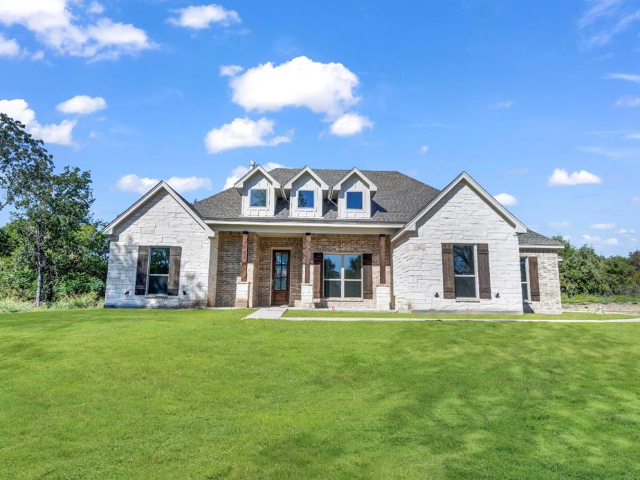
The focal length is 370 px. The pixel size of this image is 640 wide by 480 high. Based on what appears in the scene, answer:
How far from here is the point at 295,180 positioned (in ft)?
60.4

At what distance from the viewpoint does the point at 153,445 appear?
14.7ft

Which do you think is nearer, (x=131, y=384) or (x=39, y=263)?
(x=131, y=384)

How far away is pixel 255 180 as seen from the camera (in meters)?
18.5

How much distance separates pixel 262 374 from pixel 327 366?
1.26m

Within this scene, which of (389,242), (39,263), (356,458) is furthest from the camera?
(39,263)

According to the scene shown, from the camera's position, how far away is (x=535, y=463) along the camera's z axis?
409 cm

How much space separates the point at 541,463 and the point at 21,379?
8113 millimetres

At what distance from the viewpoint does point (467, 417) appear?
5241 millimetres

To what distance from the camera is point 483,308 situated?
49.4 feet

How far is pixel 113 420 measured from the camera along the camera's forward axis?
5.10m

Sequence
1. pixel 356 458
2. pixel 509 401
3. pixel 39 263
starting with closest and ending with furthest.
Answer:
pixel 356 458 → pixel 509 401 → pixel 39 263

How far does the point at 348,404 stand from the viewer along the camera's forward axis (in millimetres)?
5607

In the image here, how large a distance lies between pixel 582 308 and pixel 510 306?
1274 centimetres

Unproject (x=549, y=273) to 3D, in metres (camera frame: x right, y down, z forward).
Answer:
(11.01, 1.62, 17.80)

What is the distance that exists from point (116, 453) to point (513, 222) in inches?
613

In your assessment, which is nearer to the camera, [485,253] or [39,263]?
[485,253]

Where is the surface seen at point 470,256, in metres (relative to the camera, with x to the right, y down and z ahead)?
(6.29, 0.68, 15.54)

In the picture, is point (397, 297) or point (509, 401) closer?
point (509, 401)

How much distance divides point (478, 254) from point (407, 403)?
11245 mm

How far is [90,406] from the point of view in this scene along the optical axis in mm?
5562

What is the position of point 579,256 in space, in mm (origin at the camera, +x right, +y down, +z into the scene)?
(26632, 1679, 37991)

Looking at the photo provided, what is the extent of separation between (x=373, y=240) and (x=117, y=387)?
14148 millimetres
